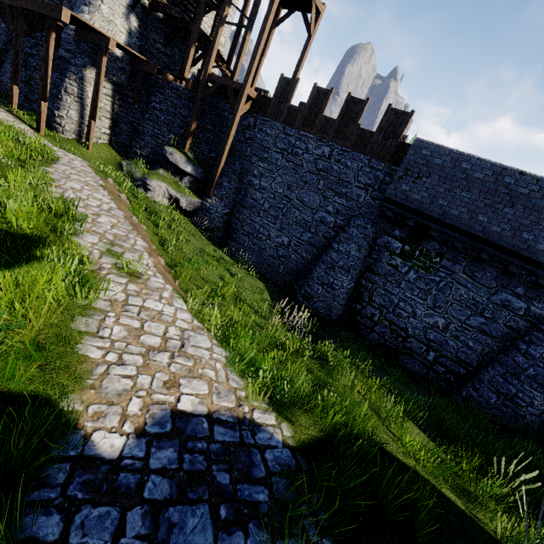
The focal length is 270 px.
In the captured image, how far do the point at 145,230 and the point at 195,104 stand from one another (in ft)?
32.6

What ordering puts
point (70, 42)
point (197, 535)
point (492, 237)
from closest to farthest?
point (197, 535) → point (492, 237) → point (70, 42)

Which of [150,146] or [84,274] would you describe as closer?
[84,274]

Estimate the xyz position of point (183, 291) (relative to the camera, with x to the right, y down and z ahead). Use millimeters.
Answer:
(-2546, 548, 7797)

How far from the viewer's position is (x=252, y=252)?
16422 millimetres

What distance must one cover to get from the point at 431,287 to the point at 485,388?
13.7 feet

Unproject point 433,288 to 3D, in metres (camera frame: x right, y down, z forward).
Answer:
(7.06, 0.73, 11.93)

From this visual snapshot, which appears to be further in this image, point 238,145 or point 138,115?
point 138,115

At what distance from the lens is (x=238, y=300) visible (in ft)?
29.9

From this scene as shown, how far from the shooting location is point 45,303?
3766mm

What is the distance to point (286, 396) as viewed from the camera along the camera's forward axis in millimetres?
4309

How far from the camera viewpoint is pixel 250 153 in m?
15.8

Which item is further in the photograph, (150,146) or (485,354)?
(150,146)

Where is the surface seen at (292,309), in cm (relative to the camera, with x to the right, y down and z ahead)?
(96, 175, 1257)

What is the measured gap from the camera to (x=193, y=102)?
54.2ft

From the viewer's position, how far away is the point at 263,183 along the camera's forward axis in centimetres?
1557

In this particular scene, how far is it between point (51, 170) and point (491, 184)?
624 inches

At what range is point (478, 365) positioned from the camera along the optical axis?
1140 centimetres

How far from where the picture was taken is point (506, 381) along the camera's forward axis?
9875 mm

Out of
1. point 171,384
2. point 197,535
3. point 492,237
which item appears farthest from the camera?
point 492,237

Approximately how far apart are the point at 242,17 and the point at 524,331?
76.5 ft

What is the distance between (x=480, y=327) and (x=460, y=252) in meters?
3.23

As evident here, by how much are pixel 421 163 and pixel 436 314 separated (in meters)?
6.46
